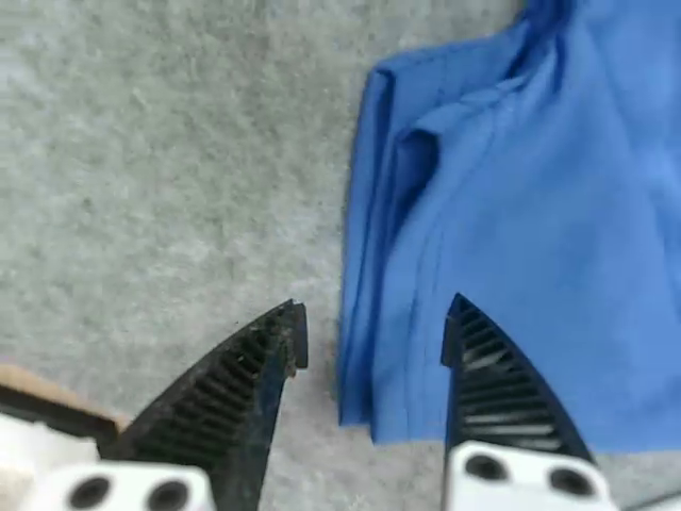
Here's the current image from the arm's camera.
Please tell me the depth of pixel [302, 20] as seen from the camera. In cm, please. Digits only. 11.5
Work out how far the doubled blue hem seen at [367, 320] is from pixel [302, 20]. In cm, please. Digits only. 8.5
Can you tell me whether pixel [182, 168] or pixel [600, 380] is closer to the camera? pixel [182, 168]
camera to the doubled blue hem seen at [367, 320] distance pls
In cm, please. Digits only. 14.8
